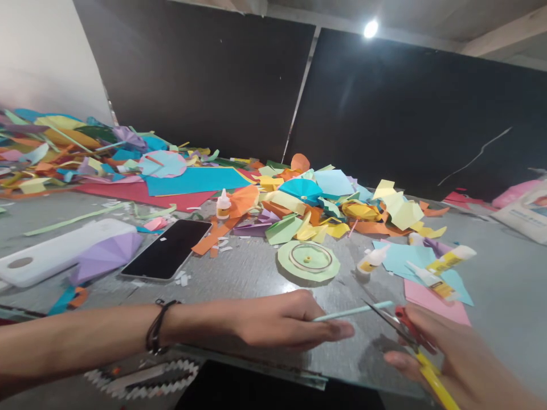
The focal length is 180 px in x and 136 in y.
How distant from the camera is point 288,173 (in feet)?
2.13

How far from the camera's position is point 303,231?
444 millimetres

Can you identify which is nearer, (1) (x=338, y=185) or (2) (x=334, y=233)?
(2) (x=334, y=233)

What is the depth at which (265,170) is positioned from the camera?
2.436ft

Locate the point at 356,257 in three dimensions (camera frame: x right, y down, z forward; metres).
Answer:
(0.187, 0.158, 0.406)

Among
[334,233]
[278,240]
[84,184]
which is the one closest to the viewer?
[278,240]

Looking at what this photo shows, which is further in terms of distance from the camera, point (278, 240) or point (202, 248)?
point (278, 240)

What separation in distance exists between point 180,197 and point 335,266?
1.487ft

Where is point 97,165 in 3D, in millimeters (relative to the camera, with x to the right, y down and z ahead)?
(-477, -144, 533)

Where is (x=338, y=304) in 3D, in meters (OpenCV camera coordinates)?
(0.107, 0.216, 0.299)

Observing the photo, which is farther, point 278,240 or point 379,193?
point 379,193

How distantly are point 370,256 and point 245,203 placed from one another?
0.30 meters

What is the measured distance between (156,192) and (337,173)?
57.1 centimetres

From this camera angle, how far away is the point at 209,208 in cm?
49.3

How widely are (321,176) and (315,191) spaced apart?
0.15 metres

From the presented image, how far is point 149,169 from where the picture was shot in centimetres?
60.2

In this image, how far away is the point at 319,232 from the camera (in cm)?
42.3

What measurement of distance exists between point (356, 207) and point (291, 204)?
0.601 feet

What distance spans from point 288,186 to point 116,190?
45.5 cm

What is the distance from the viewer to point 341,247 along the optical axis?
430mm

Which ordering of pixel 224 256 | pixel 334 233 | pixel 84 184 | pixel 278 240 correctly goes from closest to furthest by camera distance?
pixel 224 256 < pixel 278 240 < pixel 334 233 < pixel 84 184

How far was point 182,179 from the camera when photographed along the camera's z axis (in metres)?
0.62

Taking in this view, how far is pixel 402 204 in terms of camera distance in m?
0.54
